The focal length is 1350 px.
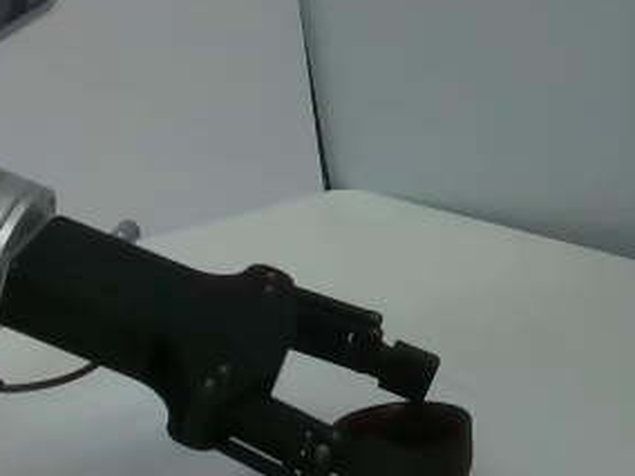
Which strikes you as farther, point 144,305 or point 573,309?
point 573,309

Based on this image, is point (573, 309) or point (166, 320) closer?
point (166, 320)

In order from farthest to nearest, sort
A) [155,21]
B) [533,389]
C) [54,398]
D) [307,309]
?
[155,21]
[54,398]
[533,389]
[307,309]

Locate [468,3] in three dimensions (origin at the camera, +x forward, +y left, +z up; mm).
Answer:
(805, -90, 140)

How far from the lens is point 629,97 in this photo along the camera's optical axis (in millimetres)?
713

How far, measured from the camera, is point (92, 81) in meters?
0.884

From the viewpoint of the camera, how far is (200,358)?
17.23 inches

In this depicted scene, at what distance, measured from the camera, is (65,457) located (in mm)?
570

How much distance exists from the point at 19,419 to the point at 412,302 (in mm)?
209

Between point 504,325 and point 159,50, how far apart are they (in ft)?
1.180

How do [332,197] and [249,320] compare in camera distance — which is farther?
[332,197]

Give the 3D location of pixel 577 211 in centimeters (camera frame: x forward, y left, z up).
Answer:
(77.1, -14.9, 1.5)

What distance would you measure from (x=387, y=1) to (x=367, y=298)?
0.791ft

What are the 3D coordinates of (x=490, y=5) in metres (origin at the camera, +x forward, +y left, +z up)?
(0.787, -0.101, 0.136)

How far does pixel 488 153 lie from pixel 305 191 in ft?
0.614

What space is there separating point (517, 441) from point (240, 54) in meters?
0.477

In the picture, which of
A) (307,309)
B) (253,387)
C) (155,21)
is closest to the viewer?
(253,387)

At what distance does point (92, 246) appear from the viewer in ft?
1.497

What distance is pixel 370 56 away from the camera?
906 millimetres

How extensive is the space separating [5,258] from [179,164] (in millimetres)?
484

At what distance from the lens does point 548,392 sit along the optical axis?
564 mm

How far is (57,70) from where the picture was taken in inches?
34.29

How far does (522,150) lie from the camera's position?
79.9cm
